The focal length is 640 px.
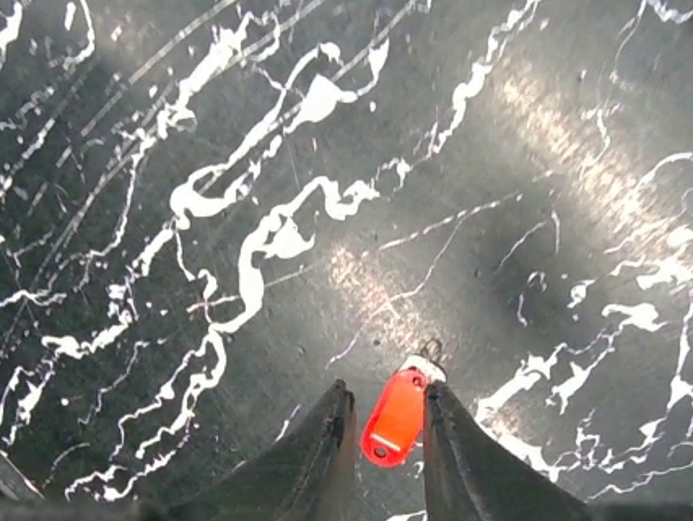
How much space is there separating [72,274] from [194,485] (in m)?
0.120

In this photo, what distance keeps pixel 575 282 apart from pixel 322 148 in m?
0.119

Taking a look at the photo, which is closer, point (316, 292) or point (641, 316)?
point (641, 316)

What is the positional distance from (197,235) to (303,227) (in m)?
0.051

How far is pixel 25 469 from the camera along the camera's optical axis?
1.130 feet

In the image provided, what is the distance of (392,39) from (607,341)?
15.0 centimetres

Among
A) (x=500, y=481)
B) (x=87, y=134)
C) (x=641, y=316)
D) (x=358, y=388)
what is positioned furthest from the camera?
(x=87, y=134)

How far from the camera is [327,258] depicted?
283 millimetres

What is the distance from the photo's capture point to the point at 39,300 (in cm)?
32.8

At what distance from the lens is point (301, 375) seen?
0.960 feet

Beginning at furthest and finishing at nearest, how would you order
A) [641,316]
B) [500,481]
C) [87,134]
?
[87,134], [641,316], [500,481]

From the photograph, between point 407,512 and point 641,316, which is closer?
point 641,316

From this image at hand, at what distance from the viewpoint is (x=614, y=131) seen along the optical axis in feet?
0.800

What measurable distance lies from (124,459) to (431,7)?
25.8cm

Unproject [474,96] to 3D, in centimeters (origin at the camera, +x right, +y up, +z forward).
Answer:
(5.1, 6.5, 25.8)

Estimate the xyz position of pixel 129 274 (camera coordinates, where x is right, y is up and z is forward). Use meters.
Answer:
(-0.103, -0.007, 0.312)

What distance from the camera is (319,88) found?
0.275 m

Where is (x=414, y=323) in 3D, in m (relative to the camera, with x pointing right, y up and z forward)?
(0.029, -0.027, 0.275)

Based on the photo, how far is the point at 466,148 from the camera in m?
0.261

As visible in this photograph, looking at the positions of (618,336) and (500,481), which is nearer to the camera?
(500,481)

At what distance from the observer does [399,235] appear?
272 millimetres

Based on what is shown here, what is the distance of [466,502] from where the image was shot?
77 millimetres

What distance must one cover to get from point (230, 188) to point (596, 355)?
17.4 cm
